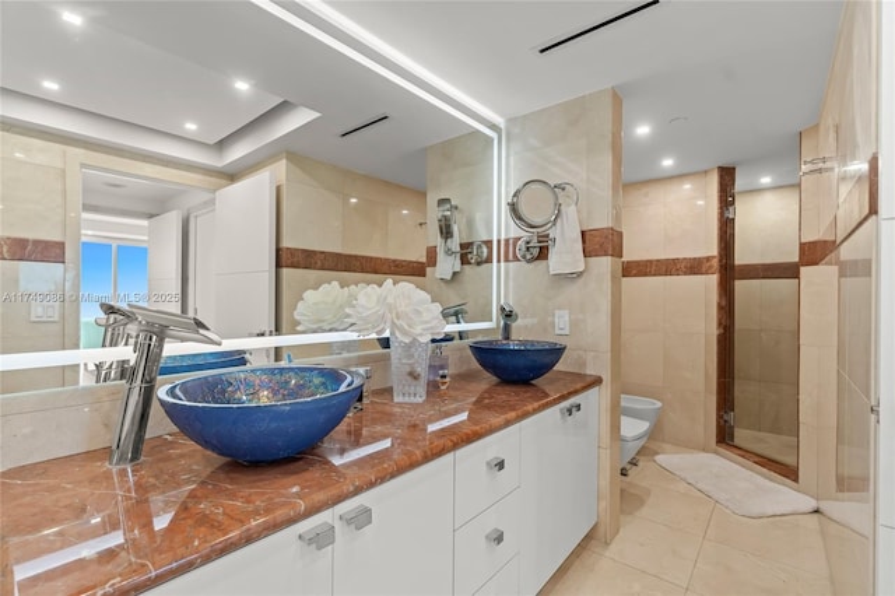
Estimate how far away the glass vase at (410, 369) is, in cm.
138.6
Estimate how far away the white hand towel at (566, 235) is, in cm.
200.8
